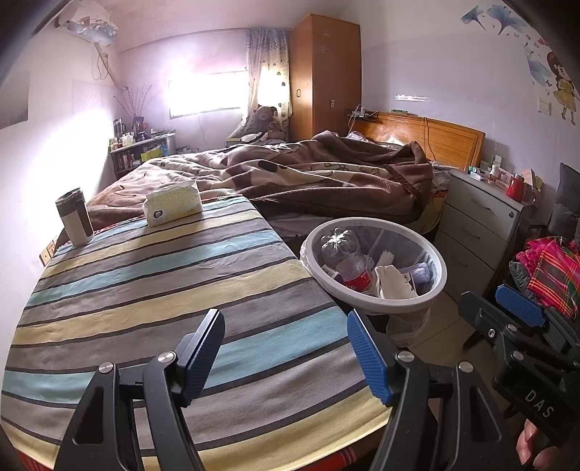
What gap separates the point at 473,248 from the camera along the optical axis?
723 mm

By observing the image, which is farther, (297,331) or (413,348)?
(413,348)

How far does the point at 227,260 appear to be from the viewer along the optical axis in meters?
0.331

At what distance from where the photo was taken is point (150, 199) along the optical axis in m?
0.432

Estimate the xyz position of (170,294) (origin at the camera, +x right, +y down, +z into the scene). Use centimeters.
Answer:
(-15.8, 5.4, 26.8)

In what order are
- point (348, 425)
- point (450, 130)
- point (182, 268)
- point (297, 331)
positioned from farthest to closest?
point (450, 130) → point (182, 268) → point (297, 331) → point (348, 425)

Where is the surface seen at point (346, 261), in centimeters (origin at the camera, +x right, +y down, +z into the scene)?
(8.7, 1.1, 32.6)

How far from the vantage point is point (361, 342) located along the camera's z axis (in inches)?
3.67

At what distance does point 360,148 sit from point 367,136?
0.921 metres

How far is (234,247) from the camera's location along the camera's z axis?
360 mm

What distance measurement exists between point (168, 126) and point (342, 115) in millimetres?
2026

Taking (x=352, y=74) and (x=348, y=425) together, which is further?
(x=352, y=74)

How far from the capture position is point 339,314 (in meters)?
0.246

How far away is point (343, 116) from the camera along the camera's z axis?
6.211 ft

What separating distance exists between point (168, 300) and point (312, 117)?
2.146 m

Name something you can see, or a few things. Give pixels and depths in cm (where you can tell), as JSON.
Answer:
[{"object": "striped tablecloth", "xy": [163, 290], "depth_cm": 27.4}, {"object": "crushed plastic bottle", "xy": [348, 259], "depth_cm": 32.5}, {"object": "white trash bin", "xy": [433, 290], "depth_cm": 25.4}, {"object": "tumbler", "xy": [74, 217]}, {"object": "brown blanket", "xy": [326, 178], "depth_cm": 82.8}, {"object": "tissue pack", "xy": [174, 203], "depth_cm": 44.5}]

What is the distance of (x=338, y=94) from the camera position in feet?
5.763

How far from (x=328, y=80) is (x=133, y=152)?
2.224 meters
